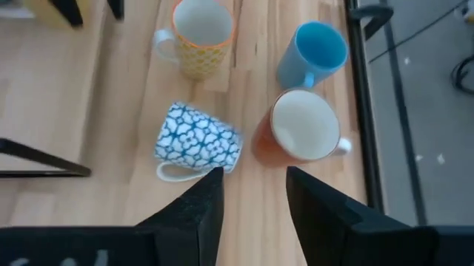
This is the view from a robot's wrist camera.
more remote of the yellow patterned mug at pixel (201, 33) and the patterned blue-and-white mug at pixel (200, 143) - The yellow patterned mug
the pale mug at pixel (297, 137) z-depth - 29 cm
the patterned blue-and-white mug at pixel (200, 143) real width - 10 cm
